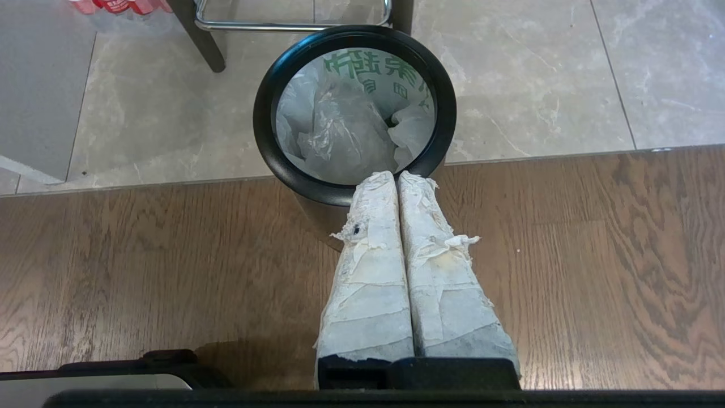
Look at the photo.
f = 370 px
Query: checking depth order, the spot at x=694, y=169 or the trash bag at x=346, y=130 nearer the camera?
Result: the trash bag at x=346, y=130
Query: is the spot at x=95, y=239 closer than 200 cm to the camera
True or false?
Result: true
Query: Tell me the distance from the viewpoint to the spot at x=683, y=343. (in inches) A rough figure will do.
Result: 23 in
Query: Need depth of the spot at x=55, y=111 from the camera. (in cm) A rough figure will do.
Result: 71 cm
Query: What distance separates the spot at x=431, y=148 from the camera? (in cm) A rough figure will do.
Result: 35 cm
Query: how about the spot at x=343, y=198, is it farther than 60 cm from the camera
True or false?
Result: false
